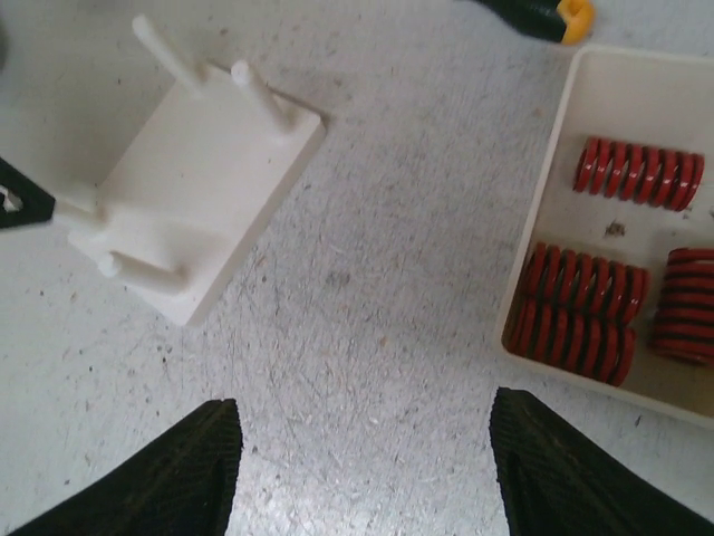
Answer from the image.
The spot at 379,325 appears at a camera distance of 245 millimetres.
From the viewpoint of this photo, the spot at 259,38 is 316 millimetres away.
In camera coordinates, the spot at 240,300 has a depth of 264 millimetres.
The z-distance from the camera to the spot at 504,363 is 227 millimetres.
